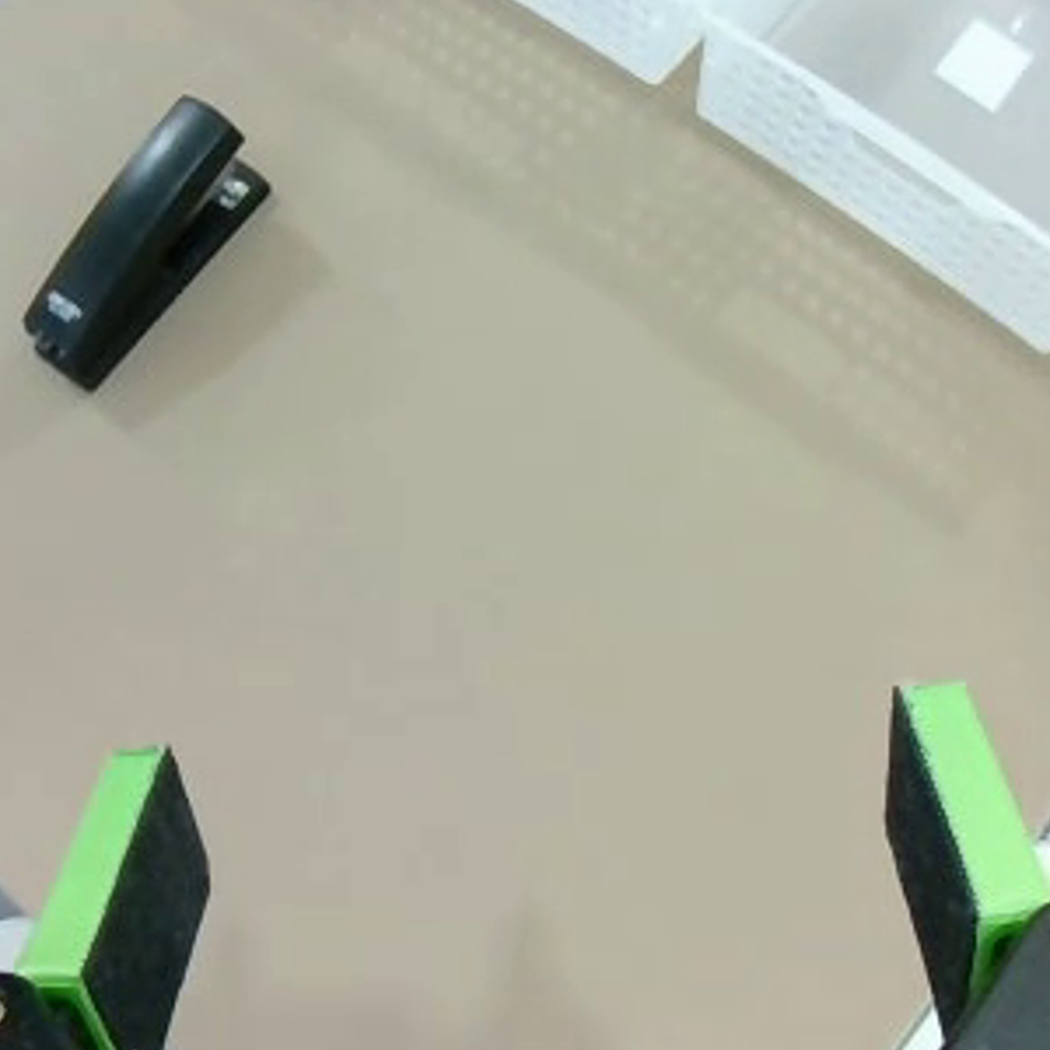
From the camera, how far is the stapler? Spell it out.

Four hundred eighty-three millimetres.

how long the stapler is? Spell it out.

One hundred eighteen millimetres.

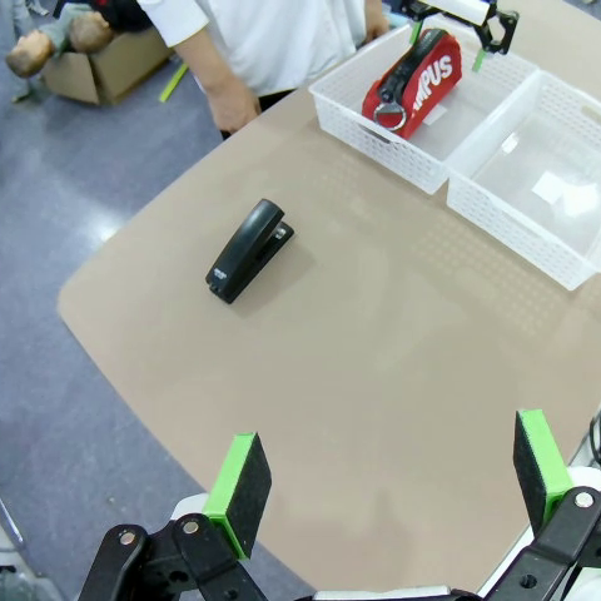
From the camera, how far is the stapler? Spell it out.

Four hundred eighty-one millimetres.

